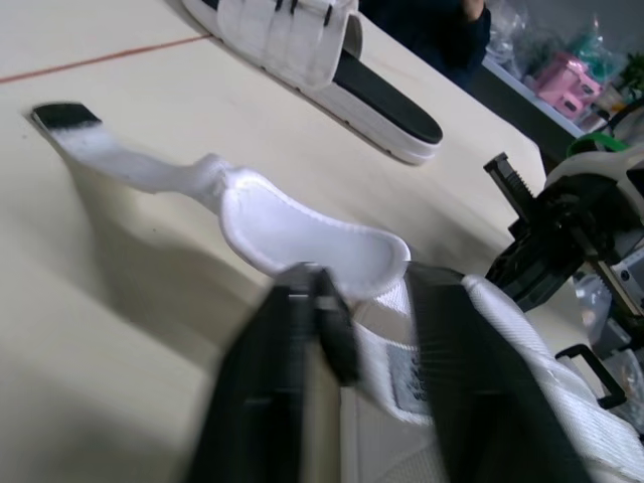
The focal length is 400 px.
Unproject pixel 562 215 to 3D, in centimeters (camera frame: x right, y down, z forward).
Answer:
(13.4, -1.5, 21.8)

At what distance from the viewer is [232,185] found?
0.125m

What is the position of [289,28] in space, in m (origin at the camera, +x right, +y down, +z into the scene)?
(-0.025, -0.162, 0.296)

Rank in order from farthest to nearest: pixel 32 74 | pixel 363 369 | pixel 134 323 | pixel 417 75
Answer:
pixel 417 75
pixel 32 74
pixel 134 323
pixel 363 369

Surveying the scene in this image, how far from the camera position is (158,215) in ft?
0.553

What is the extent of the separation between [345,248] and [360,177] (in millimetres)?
170

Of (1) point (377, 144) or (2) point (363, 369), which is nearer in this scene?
(2) point (363, 369)

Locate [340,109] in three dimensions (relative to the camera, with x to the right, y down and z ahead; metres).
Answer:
(0.016, -0.112, 0.331)

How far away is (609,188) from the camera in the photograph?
8.10 inches

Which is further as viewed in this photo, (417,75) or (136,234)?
(417,75)

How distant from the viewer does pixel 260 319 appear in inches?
2.93

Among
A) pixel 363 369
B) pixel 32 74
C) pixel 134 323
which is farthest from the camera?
pixel 32 74

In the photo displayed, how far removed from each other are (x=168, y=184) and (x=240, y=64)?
0.688ft

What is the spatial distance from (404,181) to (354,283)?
0.220m

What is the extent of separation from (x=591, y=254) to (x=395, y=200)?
5.15 inches

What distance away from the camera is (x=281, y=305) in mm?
77

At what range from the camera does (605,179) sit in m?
0.210

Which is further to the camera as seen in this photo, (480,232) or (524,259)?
(480,232)

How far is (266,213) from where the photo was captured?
0.128 m

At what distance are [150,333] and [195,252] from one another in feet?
0.138

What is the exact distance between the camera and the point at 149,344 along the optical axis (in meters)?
0.132

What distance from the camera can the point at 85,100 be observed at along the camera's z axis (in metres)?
0.192
